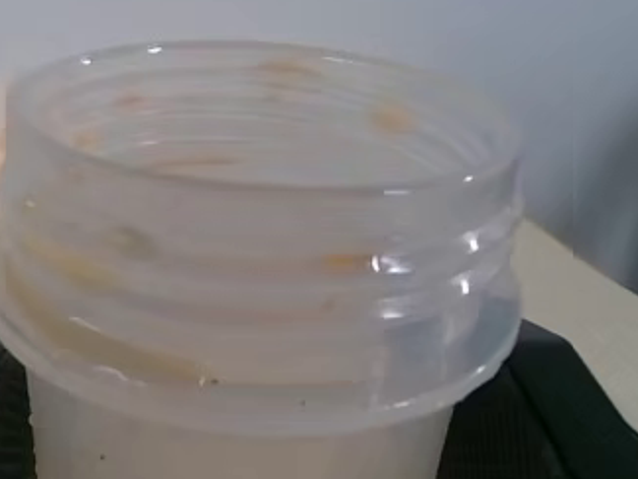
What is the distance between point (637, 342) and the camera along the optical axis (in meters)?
0.44

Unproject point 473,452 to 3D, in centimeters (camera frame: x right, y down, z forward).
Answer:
(1.5, 2.1, 7.9)

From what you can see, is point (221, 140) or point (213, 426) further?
point (221, 140)

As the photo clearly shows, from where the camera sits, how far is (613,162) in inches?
36.99

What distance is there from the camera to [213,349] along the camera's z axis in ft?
0.21

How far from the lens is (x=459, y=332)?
0.07m

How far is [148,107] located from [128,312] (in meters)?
0.03

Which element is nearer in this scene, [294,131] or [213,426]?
[213,426]

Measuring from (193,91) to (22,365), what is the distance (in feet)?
0.13

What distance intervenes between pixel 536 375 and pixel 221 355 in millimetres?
31

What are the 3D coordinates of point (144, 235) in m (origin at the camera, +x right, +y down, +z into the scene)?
(-0.014, 0.000, 0.063)

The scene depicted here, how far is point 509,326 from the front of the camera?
0.08m

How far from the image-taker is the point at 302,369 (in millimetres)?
65

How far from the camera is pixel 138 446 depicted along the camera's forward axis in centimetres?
6.6

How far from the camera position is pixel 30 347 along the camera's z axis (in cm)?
6.6
